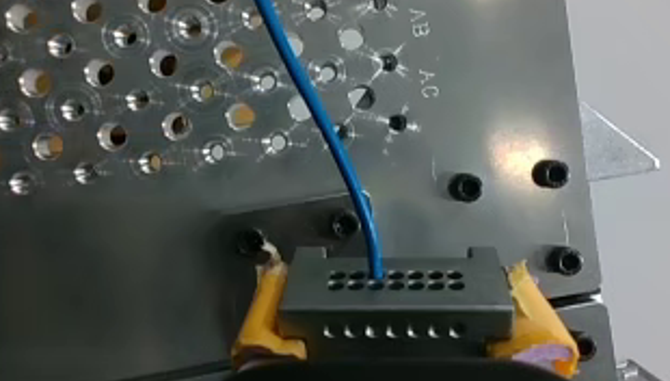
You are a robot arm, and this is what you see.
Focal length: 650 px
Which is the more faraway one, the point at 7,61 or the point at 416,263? the point at 7,61
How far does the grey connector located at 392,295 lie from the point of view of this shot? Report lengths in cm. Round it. 12 cm
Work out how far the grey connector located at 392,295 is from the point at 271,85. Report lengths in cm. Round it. 11 cm
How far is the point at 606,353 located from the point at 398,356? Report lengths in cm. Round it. 13 cm
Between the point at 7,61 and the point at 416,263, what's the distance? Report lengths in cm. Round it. 15 cm
